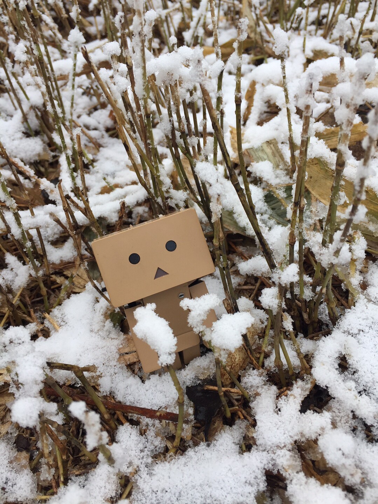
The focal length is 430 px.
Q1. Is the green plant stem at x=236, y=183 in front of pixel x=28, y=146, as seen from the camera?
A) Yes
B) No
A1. A

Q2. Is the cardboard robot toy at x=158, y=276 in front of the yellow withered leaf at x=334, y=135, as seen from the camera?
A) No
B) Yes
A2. B

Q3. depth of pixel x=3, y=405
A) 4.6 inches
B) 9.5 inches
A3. B

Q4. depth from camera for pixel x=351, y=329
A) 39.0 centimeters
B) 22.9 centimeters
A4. B

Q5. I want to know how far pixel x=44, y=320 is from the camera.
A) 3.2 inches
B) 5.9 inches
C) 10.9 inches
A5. C

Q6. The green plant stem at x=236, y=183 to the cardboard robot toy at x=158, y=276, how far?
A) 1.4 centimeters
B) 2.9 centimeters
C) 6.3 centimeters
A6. C

